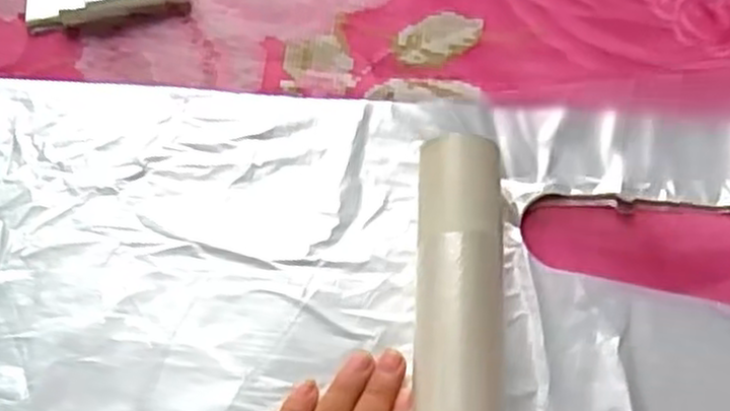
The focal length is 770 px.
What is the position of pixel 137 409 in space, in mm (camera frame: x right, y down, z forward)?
(-105, 94, 342)

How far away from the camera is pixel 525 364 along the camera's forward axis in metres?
0.366

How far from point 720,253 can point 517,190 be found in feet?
0.326

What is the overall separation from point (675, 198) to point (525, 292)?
0.095 meters

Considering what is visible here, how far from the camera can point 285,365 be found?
360 mm

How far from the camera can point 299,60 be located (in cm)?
44.3

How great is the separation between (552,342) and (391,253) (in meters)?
0.084

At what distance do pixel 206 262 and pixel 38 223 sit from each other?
93mm

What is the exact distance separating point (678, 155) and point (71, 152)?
0.318m

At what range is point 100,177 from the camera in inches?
15.68

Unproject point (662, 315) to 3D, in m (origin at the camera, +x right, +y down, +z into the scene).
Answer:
(0.135, 0.052, 0.383)

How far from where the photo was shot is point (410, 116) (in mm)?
424

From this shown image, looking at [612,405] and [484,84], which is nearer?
[612,405]

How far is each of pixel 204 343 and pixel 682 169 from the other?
0.256 meters

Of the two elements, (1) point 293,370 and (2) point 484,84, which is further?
(2) point 484,84

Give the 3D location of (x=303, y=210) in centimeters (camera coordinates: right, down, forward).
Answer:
(-3.3, 0.3, 40.0)

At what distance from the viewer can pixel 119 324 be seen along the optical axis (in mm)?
362

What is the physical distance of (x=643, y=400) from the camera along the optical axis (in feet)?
1.186

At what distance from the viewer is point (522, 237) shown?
0.398 m

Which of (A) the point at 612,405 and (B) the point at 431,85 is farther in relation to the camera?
(B) the point at 431,85

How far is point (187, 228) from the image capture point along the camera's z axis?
38.8 centimetres
